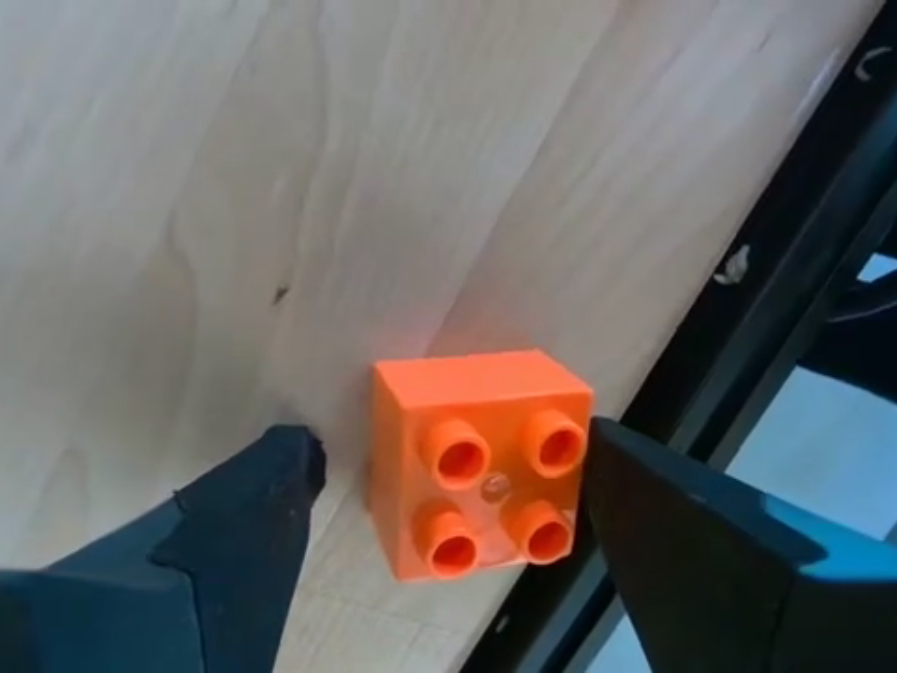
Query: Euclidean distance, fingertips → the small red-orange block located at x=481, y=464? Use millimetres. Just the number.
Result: 24
